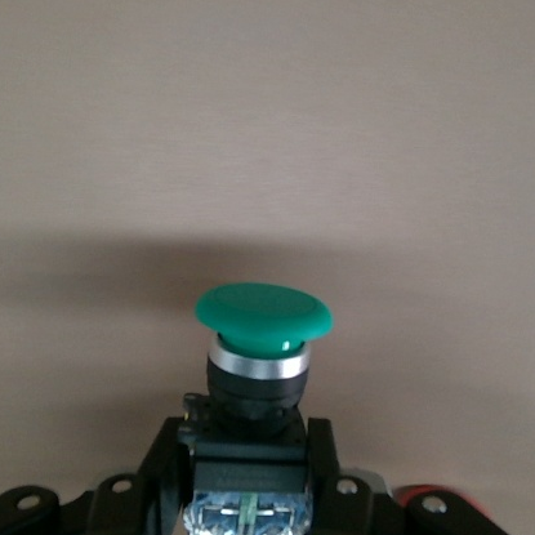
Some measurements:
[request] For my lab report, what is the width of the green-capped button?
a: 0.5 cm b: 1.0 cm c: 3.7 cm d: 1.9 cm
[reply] c
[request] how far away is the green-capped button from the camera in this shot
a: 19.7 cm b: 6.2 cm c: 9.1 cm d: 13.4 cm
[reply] d
